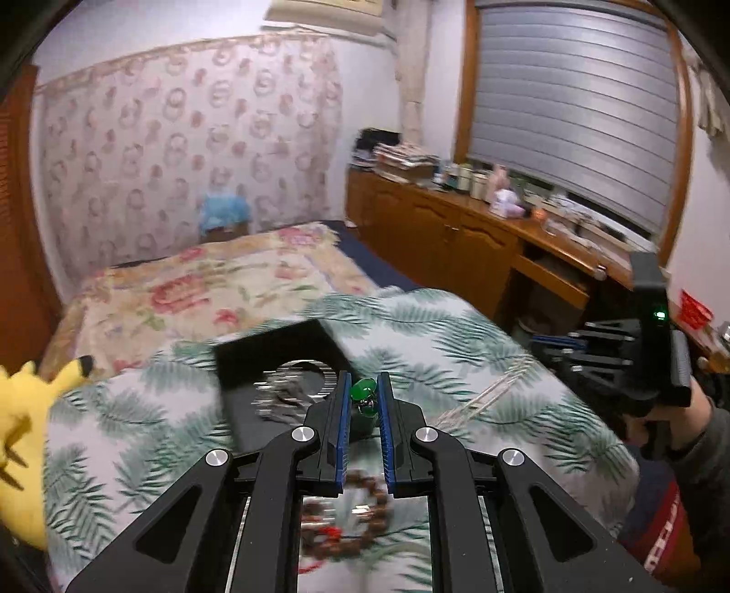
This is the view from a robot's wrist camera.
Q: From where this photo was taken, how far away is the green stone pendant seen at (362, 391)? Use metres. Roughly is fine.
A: 0.1
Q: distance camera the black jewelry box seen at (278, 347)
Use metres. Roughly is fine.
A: 0.3
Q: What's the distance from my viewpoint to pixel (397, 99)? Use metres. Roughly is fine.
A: 1.8
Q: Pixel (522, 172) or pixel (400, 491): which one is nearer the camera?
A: pixel (400, 491)
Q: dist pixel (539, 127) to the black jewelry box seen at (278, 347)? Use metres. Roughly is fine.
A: 1.8
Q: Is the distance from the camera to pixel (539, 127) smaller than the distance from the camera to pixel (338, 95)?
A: yes
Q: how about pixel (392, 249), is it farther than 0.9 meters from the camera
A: yes
